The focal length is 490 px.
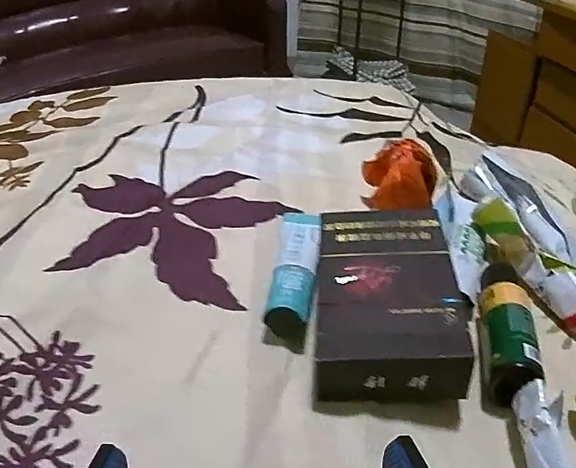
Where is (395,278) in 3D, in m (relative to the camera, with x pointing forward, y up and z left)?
(0.188, -0.017, -0.042)

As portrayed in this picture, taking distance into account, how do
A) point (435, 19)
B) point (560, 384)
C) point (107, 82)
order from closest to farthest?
point (560, 384)
point (107, 82)
point (435, 19)

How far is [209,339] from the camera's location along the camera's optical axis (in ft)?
0.62

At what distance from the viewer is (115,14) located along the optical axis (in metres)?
1.88

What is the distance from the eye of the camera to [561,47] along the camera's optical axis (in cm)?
138.1

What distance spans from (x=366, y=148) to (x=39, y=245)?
23.0cm

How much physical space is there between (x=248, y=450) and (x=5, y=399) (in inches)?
3.76

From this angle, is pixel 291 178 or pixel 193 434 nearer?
pixel 193 434

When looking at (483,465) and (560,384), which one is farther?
(560,384)

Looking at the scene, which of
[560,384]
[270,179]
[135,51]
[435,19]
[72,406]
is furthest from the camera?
[435,19]

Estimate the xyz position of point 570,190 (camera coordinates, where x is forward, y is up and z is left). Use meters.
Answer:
(0.330, 0.042, -0.215)

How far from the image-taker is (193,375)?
0.17m

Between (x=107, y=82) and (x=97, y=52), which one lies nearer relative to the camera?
(x=107, y=82)

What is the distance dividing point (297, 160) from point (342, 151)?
3.9cm

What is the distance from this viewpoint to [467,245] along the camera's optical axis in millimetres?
239

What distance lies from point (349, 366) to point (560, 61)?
5.459 ft

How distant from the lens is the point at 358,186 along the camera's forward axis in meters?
0.30

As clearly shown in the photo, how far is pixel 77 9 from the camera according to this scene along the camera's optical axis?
183.1cm

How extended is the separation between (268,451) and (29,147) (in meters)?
0.32

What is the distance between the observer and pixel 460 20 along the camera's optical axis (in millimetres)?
2059

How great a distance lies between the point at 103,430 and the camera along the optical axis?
0.15 metres

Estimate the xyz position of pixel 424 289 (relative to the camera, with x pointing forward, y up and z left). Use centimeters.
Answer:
(18.1, -2.0, -5.2)

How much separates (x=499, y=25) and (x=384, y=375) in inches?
90.72
